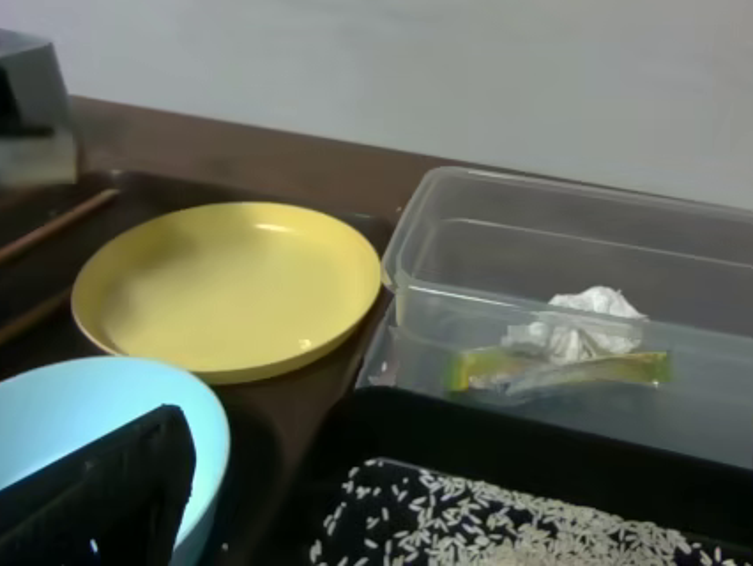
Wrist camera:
How far apart sideways are the gripper tips and the pale yellow plate at <227, 290>, and in what direction? Use a full sentence.
Answer:
To line the gripper up with the pale yellow plate at <227, 290>, it needs to move 15.8 centimeters to the left.
What's the along-axis gap between the gripper tips and the pale yellow plate at <227, 290>? Use a full sentence.
Answer:
The forward offset of the pale yellow plate at <227, 290> from the gripper's fingertips along the tool axis is 25.8 centimeters.
